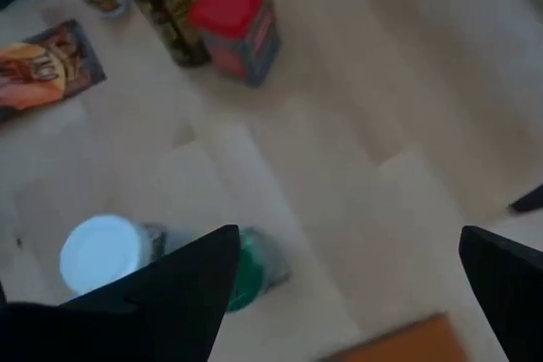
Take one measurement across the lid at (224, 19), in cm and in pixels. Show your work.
True size: about 5.0 cm
Edge pixels: (189, 19), (254, 19)
Size in the image = 254 - 189 = 65 px
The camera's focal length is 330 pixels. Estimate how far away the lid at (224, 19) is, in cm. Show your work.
Depth = focal length * true size / size in the image = 330 * 5.0 / 65 = 25.4 cm
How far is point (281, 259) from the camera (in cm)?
28.5
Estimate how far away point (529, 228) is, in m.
0.294
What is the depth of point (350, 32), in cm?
34.0
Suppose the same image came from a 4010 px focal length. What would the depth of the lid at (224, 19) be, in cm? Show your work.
Depth = focal length * true size / size in the image = 4010 * 5.0 / 65 = 308.5 cm
